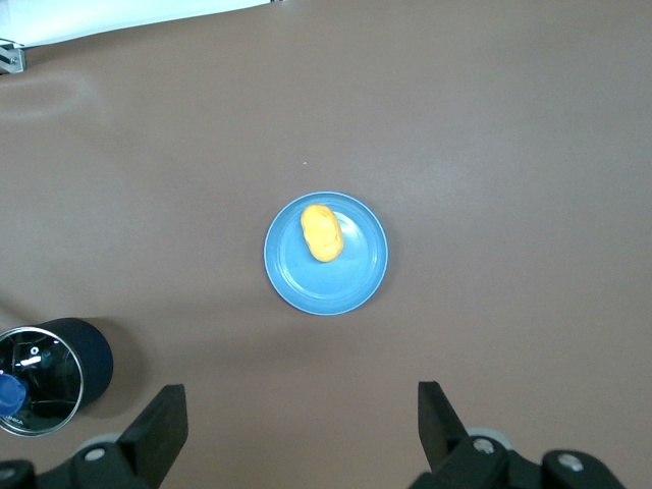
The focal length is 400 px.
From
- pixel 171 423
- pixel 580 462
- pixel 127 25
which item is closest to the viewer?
pixel 580 462

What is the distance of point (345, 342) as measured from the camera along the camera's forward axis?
653 millimetres

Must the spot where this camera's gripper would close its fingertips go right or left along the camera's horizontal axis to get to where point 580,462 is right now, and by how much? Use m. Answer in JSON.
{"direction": "right", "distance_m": 0.071}

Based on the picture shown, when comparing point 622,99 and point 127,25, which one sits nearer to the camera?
point 622,99

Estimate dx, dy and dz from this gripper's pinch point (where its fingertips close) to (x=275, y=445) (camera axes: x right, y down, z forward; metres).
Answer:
(-0.080, 0.281, 0.506)

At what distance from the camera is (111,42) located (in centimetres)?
65.9

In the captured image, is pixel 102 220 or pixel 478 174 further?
pixel 102 220

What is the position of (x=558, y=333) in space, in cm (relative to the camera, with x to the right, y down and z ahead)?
(36.9, 14.0, 62.7)

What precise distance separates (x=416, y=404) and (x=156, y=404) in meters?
0.595

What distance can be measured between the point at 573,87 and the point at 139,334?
818 millimetres

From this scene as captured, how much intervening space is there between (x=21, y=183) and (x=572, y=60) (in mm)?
934

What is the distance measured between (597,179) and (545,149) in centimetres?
9.4

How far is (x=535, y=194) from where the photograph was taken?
620 mm

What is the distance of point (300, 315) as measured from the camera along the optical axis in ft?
2.153

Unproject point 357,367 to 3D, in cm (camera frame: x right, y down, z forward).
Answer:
(4.7, 20.1, 65.3)

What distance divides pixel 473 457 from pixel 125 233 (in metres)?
0.694

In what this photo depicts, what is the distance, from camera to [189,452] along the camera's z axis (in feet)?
2.237

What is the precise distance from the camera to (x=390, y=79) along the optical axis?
2.063ft

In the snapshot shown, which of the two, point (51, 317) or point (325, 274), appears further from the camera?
point (51, 317)

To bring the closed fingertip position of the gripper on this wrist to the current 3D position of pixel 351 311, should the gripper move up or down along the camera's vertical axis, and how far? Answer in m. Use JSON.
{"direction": "down", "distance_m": 0.047}

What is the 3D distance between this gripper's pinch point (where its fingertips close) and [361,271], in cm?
47.8

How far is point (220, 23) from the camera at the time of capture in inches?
25.37

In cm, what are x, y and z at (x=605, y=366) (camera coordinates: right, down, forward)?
(44.3, 19.2, 62.4)

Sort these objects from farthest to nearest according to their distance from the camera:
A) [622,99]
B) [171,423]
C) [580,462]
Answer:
[622,99], [171,423], [580,462]

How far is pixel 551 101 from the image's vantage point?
612mm

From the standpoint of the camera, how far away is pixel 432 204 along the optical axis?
2.077 ft

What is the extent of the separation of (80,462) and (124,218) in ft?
2.119
